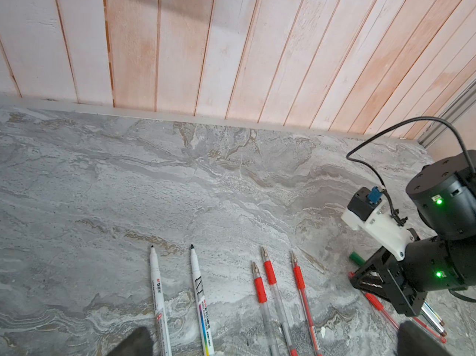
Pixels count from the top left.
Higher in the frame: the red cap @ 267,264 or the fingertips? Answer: The red cap @ 267,264.
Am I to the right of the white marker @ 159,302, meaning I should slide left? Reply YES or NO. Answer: YES.
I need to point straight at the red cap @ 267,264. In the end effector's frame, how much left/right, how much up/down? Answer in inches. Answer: Left 0.2 inches, down 5.9 inches.
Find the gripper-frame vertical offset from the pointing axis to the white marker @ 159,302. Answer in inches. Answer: Down 5.2 inches.
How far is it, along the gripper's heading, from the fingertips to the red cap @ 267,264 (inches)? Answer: Approx. 8.3 inches.
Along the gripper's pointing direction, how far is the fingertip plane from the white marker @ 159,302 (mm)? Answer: Approx. 134 millimeters.
